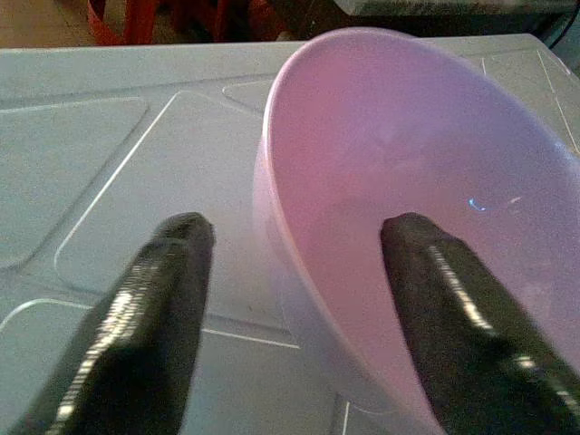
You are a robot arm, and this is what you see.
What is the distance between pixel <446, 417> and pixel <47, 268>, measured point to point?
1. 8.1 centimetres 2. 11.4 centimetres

2.

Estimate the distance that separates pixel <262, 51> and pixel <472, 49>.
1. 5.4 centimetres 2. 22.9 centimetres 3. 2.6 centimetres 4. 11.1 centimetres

2.

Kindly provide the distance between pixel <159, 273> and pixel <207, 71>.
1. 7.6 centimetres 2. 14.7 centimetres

2.

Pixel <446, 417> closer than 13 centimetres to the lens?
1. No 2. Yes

2.

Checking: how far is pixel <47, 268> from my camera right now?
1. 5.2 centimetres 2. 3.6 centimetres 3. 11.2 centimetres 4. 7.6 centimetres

3.

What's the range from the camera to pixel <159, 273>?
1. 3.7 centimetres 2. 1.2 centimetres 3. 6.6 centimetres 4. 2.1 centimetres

3.

